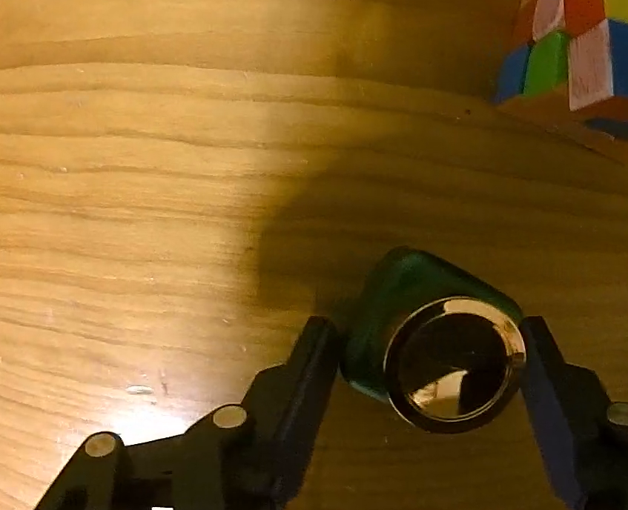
> Along the viewing direction, how far away is the surface at (x=327, y=436)? Round it.
14 centimetres.
> Estimate the real-world distance between the surface at (x=327, y=436) and the surface at (x=183, y=242). Round it.
7 centimetres.
> Estimate how far the surface at (x=599, y=309) lies from the surface at (x=161, y=1) in the physical scene. Round it.
18 centimetres.
> What's the depth of the surface at (x=371, y=375) in this frame? Round it.
11 centimetres.
> For this image, determine the depth of the surface at (x=161, y=1). Round it.
12 centimetres.
> How far from the camera would you say the surface at (x=599, y=309) is? Round it.
13 centimetres.
> Estimate the true distance between the surface at (x=399, y=34) and the surface at (x=291, y=7). Round it.
3 centimetres.
> Compute the depth of the surface at (x=291, y=7) in camera coordinates. Round it.
12 centimetres.
